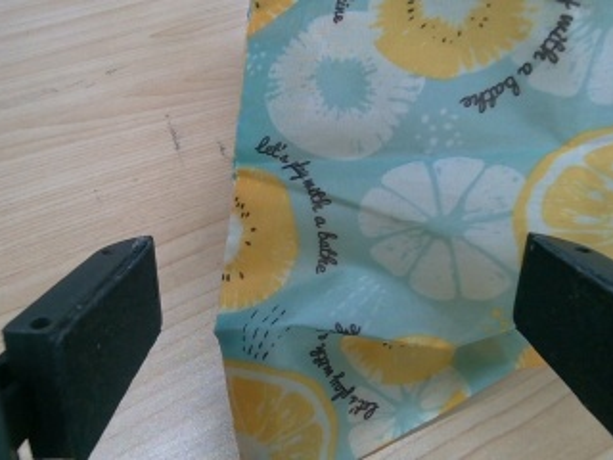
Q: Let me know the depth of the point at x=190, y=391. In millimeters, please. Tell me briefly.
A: Close to 143 mm.
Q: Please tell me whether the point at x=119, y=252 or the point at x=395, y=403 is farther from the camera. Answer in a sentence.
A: The point at x=395, y=403 lies farther out.
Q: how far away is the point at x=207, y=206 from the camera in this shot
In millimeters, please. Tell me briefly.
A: 189 mm.
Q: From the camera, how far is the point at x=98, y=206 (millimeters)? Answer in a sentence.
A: It's roughly 189 mm from the lens.
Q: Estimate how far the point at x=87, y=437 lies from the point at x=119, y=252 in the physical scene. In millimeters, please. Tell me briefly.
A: Roughly 35 mm.
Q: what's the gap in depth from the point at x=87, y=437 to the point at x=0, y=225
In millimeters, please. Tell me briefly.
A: Looks like 117 mm.
